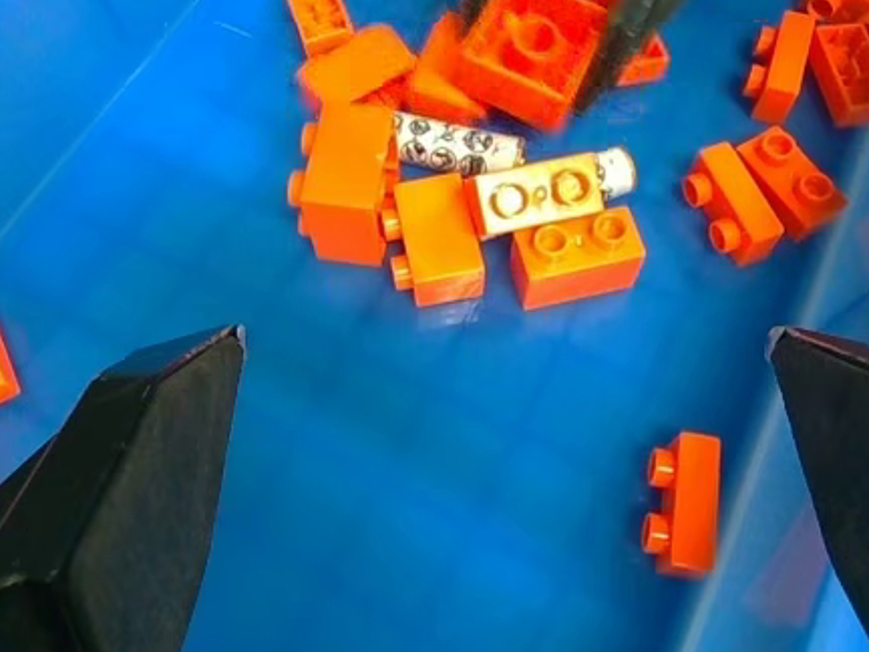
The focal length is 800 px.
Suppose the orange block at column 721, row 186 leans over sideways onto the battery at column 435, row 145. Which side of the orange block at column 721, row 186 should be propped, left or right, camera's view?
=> left
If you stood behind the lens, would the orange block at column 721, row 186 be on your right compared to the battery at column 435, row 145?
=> yes
